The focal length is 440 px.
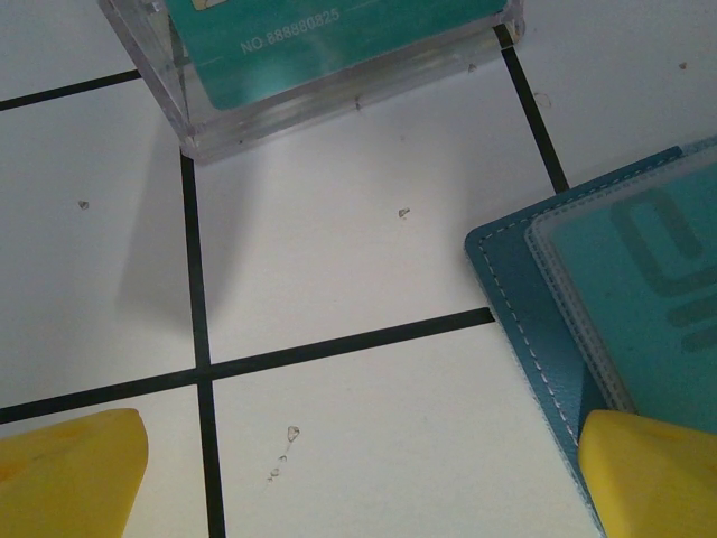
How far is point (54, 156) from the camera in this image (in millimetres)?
136

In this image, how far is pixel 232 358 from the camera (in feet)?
0.364

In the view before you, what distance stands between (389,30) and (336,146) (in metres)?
0.034

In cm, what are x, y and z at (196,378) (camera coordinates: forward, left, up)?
(11.0, 4.0, -2.7)

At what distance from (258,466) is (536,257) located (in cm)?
8.2

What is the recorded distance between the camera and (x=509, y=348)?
0.344ft

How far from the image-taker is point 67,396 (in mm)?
113

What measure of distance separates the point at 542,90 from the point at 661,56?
0.114ft

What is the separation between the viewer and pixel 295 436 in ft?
0.341

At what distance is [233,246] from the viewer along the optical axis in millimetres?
120

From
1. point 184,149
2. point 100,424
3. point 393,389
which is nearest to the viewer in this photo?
point 100,424

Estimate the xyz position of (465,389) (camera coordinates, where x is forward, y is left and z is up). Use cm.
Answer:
(10.3, -2.5, -2.7)

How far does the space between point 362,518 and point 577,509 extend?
0.151 ft

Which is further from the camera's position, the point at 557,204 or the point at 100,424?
the point at 557,204

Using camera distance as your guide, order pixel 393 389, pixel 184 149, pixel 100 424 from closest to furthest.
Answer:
pixel 100 424 < pixel 393 389 < pixel 184 149

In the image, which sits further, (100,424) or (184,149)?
(184,149)

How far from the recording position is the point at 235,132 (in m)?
0.129

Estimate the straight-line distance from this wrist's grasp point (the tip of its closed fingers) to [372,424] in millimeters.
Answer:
10

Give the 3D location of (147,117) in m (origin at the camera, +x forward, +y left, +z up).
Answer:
(0.137, 0.065, 0.048)

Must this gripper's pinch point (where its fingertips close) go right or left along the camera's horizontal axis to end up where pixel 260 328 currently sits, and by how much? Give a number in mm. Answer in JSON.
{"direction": "left", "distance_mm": 26}

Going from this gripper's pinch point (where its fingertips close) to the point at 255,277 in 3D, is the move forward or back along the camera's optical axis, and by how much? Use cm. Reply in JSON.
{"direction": "forward", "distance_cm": 2.3}

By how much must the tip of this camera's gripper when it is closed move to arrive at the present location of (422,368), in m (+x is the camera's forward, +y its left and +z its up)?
(0.012, -0.014, 0.011)

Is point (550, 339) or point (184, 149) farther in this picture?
point (184, 149)

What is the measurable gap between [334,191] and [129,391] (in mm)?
74

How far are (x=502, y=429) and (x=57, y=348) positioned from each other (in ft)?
0.377

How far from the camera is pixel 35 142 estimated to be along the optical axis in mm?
139

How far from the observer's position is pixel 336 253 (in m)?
0.117
